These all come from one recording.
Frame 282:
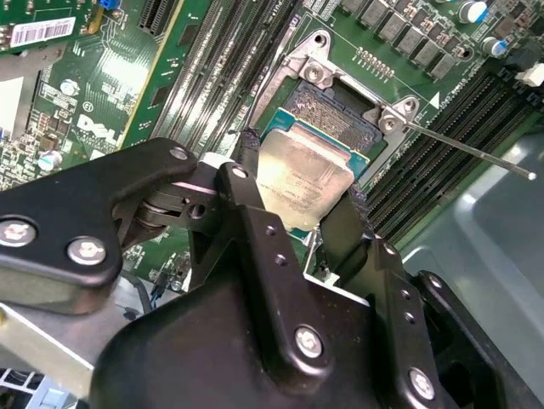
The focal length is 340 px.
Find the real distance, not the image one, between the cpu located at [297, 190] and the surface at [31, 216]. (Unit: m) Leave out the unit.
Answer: 0.10
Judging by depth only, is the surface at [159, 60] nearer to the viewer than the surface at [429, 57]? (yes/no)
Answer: Yes
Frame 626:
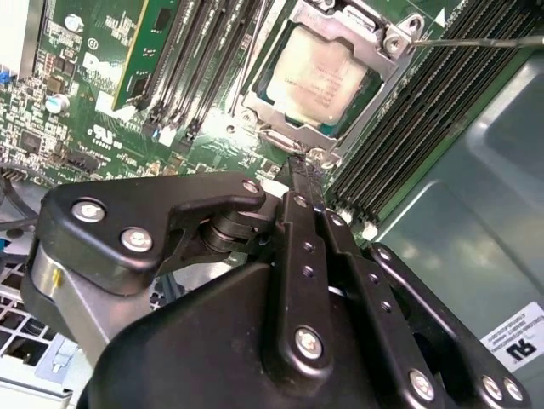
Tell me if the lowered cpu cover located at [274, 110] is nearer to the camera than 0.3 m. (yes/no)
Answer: Yes
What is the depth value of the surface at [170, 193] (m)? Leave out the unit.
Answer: 0.09
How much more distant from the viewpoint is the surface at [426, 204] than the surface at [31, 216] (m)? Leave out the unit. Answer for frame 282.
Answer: 0.14
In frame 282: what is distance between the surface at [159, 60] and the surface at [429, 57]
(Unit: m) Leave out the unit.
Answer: 0.12
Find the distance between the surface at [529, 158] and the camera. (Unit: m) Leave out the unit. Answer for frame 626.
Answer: 0.15
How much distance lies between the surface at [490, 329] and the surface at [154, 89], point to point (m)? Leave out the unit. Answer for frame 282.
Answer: 0.18
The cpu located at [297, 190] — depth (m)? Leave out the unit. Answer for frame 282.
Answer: 0.15
